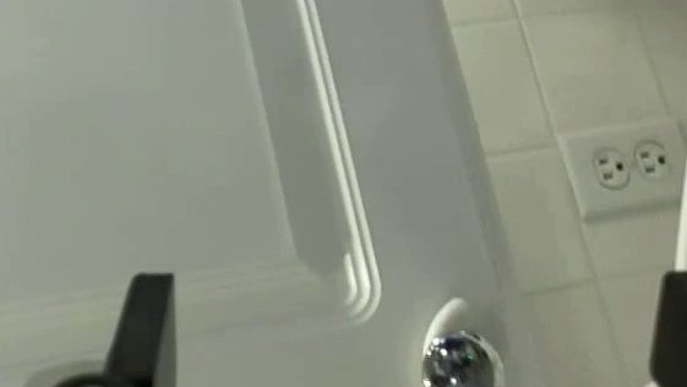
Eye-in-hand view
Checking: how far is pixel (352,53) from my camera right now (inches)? Roughly 14.1 inches from the viewpoint.
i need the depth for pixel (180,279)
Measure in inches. Looks like 12.4 inches.
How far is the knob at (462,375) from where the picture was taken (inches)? Around 12.7 inches.
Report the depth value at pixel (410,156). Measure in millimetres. The depth is 352 millimetres.
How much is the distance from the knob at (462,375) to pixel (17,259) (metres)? About 0.160 metres apart.
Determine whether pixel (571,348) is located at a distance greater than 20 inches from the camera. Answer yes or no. yes
